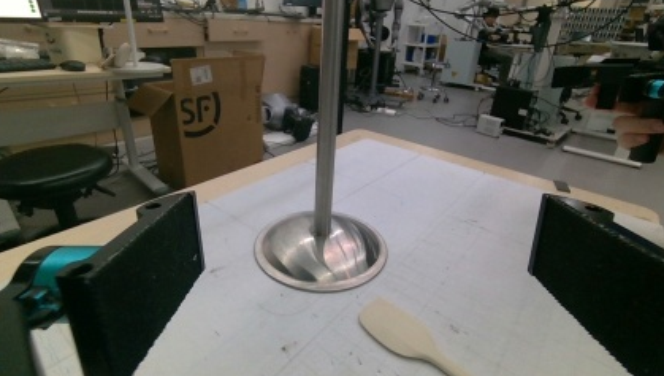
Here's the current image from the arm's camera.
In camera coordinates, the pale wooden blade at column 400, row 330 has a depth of 29.4 cm.
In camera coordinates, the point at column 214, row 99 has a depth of 174.6 cm.
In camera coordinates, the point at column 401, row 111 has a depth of 382.9 cm.
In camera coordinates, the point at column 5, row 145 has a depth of 155.9 cm.
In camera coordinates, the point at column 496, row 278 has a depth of 36.3 cm.
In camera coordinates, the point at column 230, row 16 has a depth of 287.3 cm.
